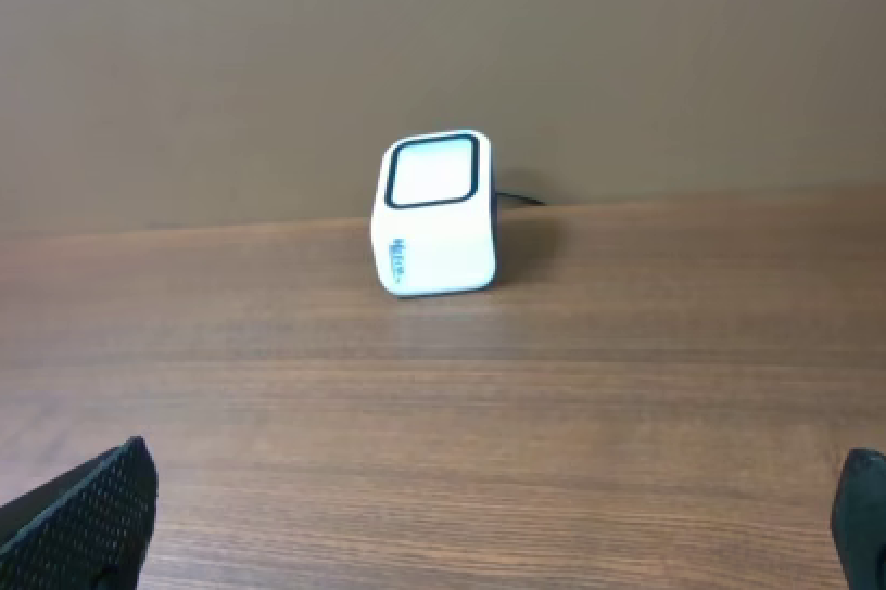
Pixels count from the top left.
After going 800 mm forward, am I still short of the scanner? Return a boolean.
false
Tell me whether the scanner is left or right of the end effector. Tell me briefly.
From what I can see, left.
